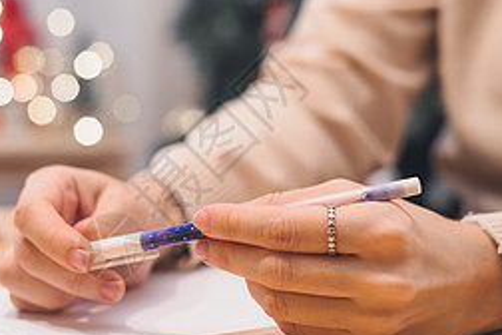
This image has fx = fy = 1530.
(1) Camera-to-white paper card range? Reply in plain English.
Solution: 781 millimeters, roughly.
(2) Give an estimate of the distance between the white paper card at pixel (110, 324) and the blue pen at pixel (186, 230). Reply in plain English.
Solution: It's about 84 millimeters.
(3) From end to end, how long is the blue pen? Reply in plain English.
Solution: close to 163 millimeters
